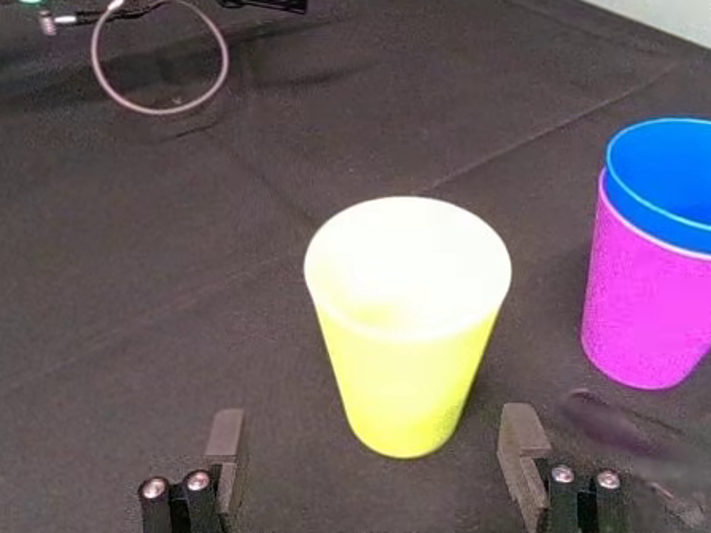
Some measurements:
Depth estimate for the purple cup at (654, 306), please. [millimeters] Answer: 219 mm
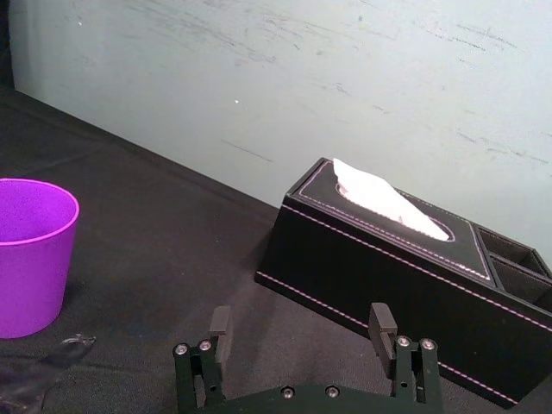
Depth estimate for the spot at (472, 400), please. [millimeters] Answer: 273 mm
